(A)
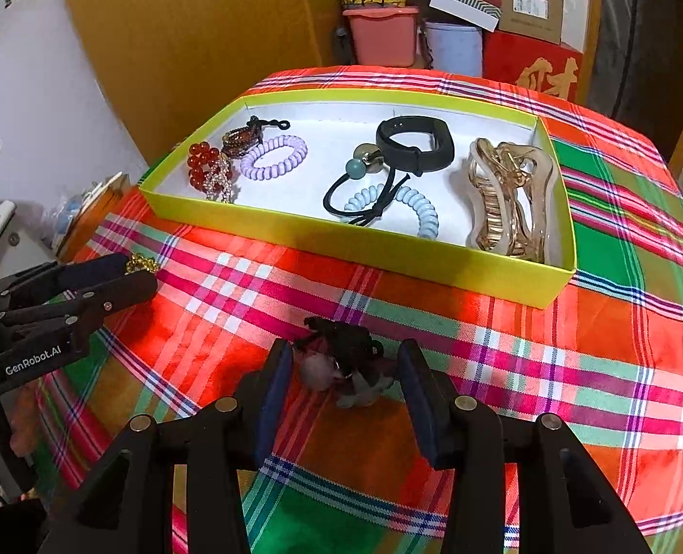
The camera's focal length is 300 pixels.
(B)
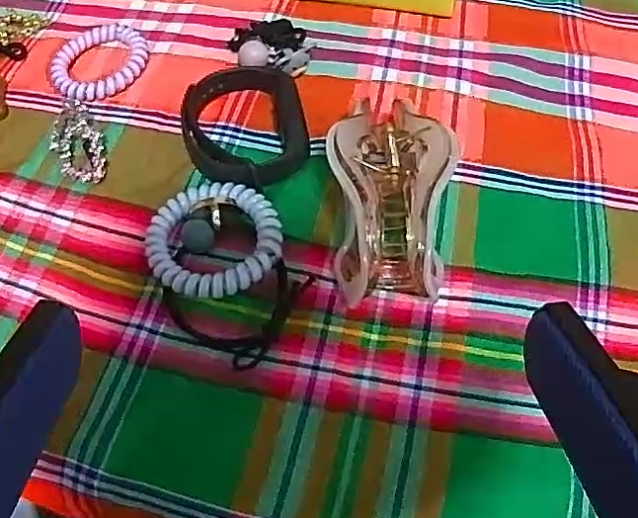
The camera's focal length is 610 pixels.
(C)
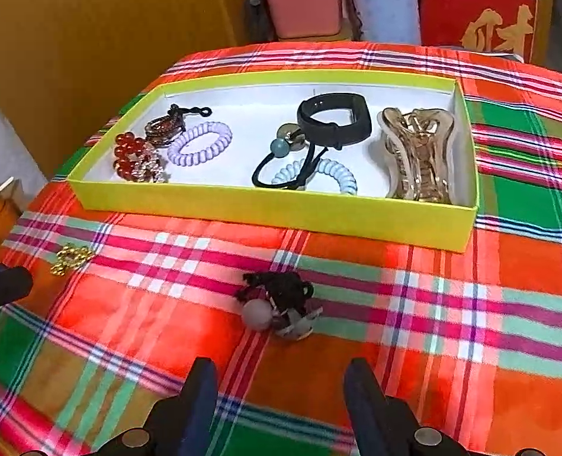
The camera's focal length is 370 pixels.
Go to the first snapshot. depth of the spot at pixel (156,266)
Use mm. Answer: 180 millimetres
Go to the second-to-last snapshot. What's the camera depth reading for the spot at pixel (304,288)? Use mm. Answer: 230 millimetres
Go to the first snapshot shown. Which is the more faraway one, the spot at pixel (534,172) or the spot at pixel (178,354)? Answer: the spot at pixel (178,354)
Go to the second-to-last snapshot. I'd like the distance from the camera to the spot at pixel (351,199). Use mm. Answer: 205 millimetres
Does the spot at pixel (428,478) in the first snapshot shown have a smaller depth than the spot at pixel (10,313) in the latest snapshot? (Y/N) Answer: Y
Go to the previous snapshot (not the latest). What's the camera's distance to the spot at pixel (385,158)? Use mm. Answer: 213 millimetres
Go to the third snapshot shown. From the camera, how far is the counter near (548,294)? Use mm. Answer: 152 millimetres
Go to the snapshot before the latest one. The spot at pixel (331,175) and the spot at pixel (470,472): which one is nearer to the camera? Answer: the spot at pixel (470,472)
